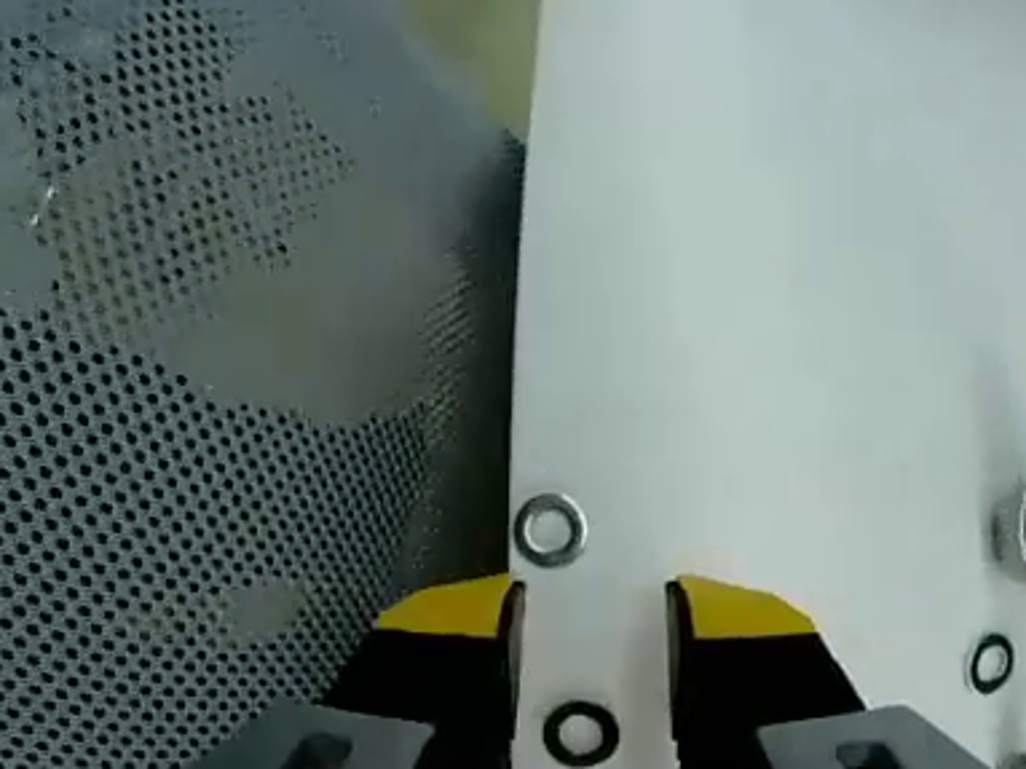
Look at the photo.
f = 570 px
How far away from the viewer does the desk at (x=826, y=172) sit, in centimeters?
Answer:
Maybe 19.1 centimeters.
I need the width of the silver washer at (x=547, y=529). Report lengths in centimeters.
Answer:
2.0 centimeters wide.
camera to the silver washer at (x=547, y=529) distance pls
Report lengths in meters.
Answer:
The camera is 0.142 meters from the silver washer at (x=547, y=529).
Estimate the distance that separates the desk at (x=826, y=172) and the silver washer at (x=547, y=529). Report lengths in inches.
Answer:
~6.2 inches
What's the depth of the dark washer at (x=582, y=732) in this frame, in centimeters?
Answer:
About 11.8 centimeters from the camera.
